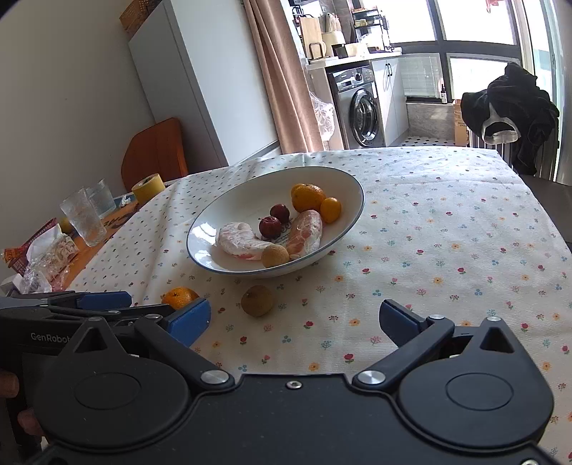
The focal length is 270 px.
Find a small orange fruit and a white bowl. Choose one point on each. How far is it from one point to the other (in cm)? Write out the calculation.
Small orange fruit: pixel (330, 209), depth ≈ 29.3 cm
White bowl: pixel (247, 202), depth ≈ 36.7 cm
Difference across the image ≈ 10.7 cm
Depth difference = 36.7 - 29.3 = 7.4 cm
Distance = √(difference across the image² + depth difference²) = √(10.7² + 7.4²) = 13.0 cm
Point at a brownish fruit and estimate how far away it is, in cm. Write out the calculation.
Position in the image: (257, 300)
Opposite edges: (246, 291), (269, 311)
Apparent size = √((269 - 246)² + (311 - 291)²) = 30 px
Actual size ≈ 2.5 cm
Depth = focal length · actual size / apparent size = 270 · 2.5 / 30 = 22.5 cm
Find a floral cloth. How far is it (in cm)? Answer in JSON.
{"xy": [451, 236], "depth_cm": 23.7}
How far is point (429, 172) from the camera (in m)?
0.348
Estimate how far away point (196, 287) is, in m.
0.279
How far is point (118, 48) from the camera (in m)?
0.925
